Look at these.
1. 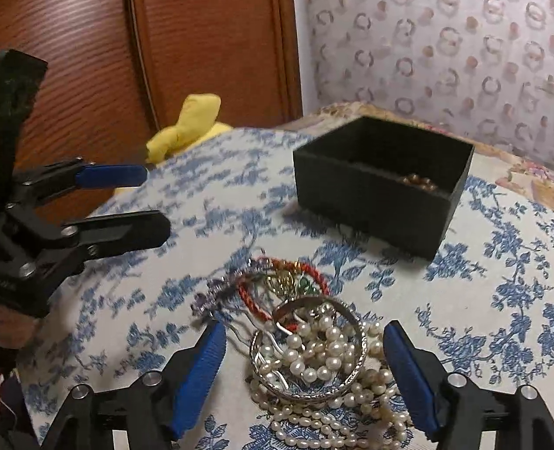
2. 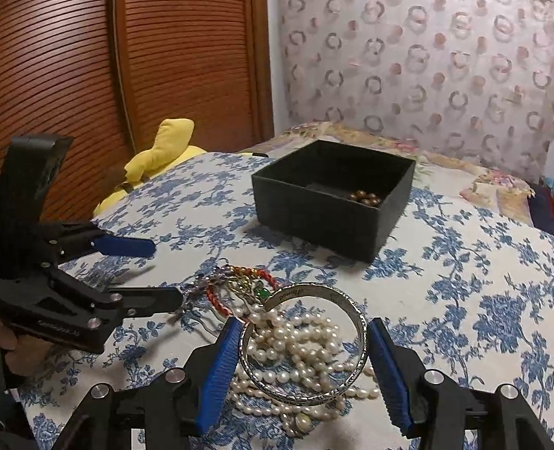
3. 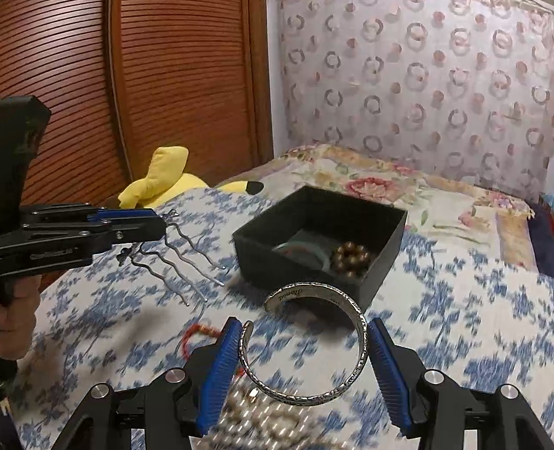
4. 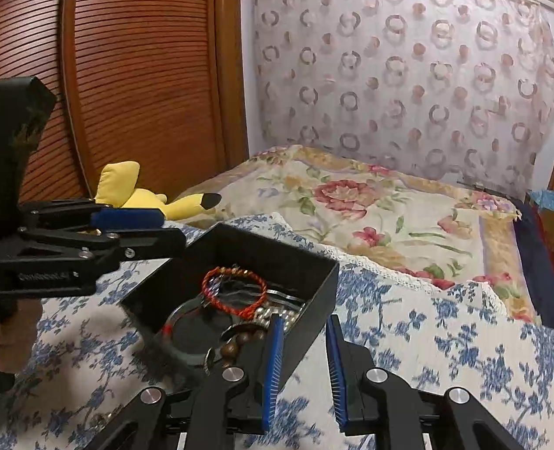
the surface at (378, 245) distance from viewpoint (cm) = 75
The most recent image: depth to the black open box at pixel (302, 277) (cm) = 22
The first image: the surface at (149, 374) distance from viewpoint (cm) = 7
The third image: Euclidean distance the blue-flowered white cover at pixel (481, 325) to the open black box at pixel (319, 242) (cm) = 20
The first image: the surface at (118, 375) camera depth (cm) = 14
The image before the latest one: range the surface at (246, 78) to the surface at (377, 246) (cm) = 124
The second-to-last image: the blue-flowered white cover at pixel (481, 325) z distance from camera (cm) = 18
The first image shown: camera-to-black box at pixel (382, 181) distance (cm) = 17
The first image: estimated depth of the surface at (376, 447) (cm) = 9
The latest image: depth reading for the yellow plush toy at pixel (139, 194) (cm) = 67
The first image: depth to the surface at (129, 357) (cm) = 15
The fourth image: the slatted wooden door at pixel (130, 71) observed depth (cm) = 76
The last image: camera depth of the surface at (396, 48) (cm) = 142
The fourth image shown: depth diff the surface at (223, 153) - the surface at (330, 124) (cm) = -60
